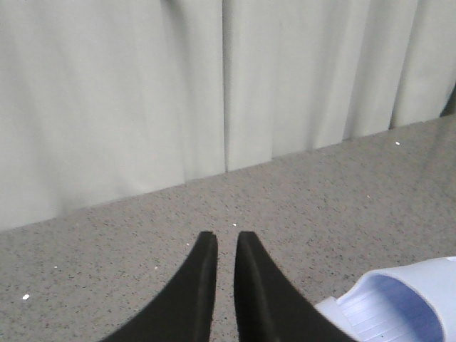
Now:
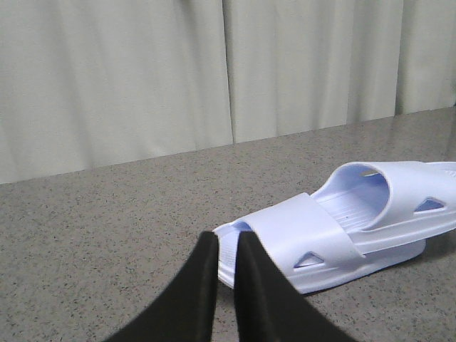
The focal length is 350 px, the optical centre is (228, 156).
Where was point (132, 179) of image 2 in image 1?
[114, 235]
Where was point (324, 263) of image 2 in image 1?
out of view
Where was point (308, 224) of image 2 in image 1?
out of view
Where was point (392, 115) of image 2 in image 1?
[387, 129]
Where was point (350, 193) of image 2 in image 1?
[379, 290]
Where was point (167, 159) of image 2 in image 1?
[152, 198]
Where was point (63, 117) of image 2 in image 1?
[22, 161]
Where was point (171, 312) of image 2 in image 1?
on the gripper
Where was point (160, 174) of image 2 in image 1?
[147, 224]
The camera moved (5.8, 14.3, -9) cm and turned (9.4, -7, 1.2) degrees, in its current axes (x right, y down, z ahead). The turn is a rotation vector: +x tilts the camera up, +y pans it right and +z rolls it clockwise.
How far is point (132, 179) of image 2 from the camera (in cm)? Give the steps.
In image 1: (114, 235)
Lens distortion: small
Without the rotation = (114, 235) rotated by (-9.4, 7, -1.2) degrees = (157, 297)
Parallax in y = 297 - 179 = 118 px
Pixels from centre = 297 - 156 = 141 px
Depth = (focal length * move down - pixels from centre * move ahead) / parallax = (350 * 14.3 - 141 * (-9)) / 118 = (5005 - (-1269)) / 118 = 6274 / 118 = 53.2 cm
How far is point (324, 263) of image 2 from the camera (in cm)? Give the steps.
In image 1: out of view, so can't triangulate
Estimated depth: about 30.5 cm
